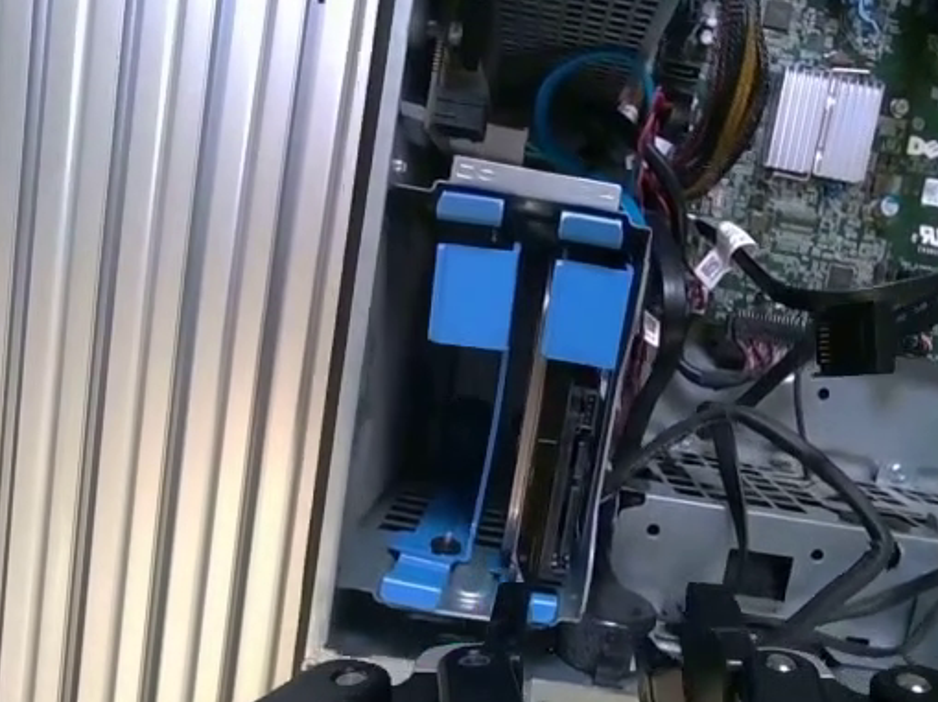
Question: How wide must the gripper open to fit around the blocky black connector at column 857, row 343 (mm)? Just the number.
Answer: 15

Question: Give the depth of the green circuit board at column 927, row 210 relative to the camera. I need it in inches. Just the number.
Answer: 12.7

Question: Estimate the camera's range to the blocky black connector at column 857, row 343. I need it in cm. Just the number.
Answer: 13.5

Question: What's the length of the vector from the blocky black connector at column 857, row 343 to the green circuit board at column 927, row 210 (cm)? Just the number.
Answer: 23.0

